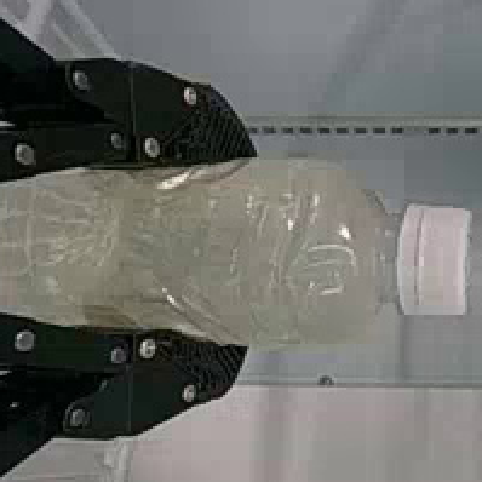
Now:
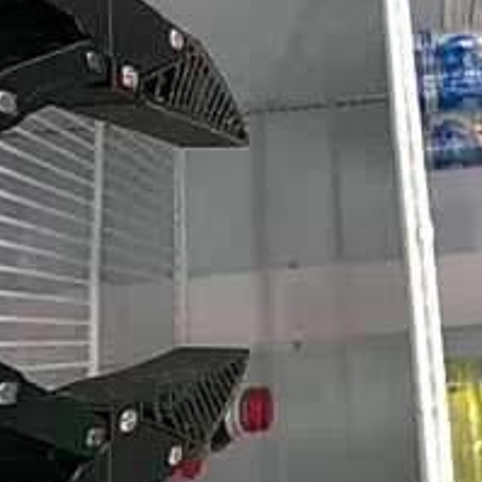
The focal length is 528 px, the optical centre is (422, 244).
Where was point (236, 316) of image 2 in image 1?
[213, 461]
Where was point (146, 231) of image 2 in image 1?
hidden
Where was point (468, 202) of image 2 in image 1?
out of view
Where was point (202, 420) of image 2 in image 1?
on the gripper
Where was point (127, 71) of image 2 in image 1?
moved
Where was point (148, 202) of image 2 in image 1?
hidden
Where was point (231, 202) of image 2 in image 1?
hidden
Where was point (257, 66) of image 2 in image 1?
[322, 40]
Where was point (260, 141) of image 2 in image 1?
hidden
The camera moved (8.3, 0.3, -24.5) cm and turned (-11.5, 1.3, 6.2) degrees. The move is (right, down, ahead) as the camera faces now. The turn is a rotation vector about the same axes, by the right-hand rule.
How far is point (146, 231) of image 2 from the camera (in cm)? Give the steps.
Match in image 1: hidden, so can't triangulate
Estimated depth ≈ 61.9 cm
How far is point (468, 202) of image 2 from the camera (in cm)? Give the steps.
Match in image 1: out of view, so can't triangulate
Estimated depth ≈ 64.2 cm
